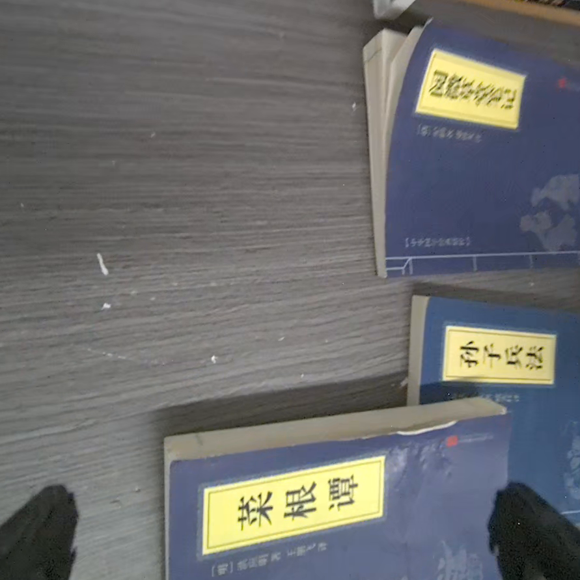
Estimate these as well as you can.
Side to side, the width of the yellow label at pixel <319, 498> is about 3 centimeters.
At its longest, the yellow label at pixel <319, 498> measures roughly 9 centimeters.
The distance separating the yellow label at pixel <319, 498> and the navy book at pixel <332, 563> is roughly 3 centimeters.
The distance between the camera and the navy book at pixel <332, 563> comes out to 22 centimeters.
